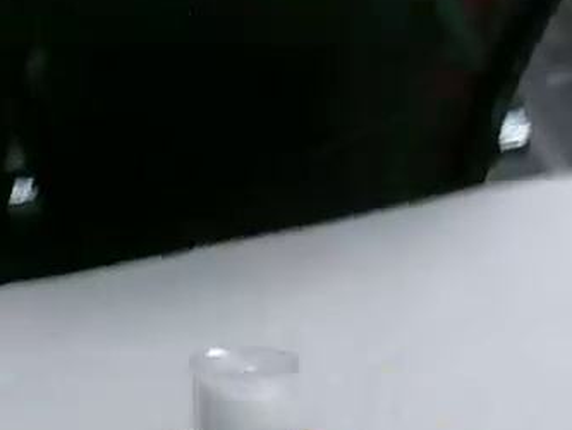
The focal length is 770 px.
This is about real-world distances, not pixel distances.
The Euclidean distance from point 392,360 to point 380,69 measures 240 millimeters.
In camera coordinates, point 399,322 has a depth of 478 millimeters.
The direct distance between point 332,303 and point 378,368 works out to 56 millimeters.
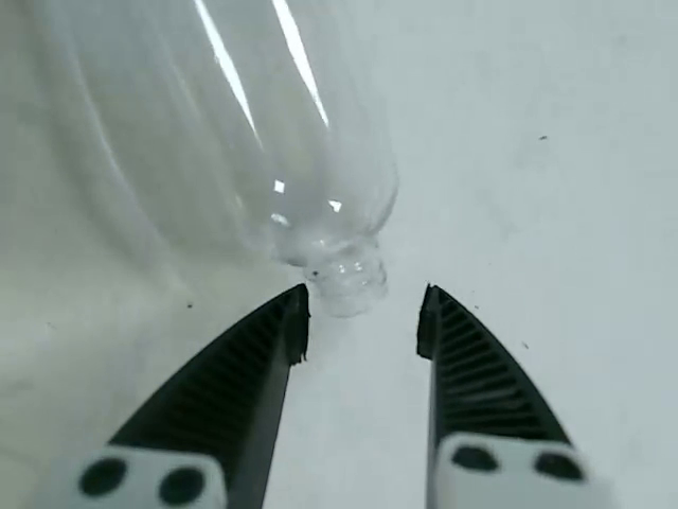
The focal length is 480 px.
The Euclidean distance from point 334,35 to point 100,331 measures 104 millimeters.
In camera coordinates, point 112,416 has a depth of 137 millimeters.
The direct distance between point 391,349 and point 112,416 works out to 85 millimeters.
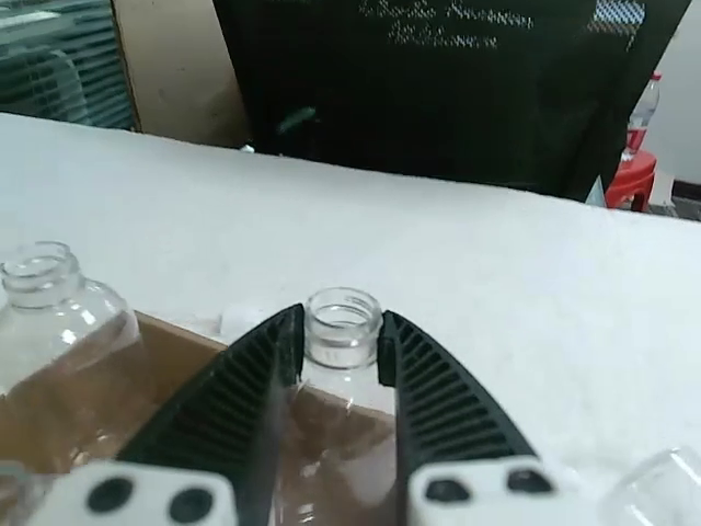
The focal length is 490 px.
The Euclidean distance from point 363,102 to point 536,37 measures 173 millimeters.
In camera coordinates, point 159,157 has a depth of 474 millimeters.
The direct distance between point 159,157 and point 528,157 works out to 374 millimeters.
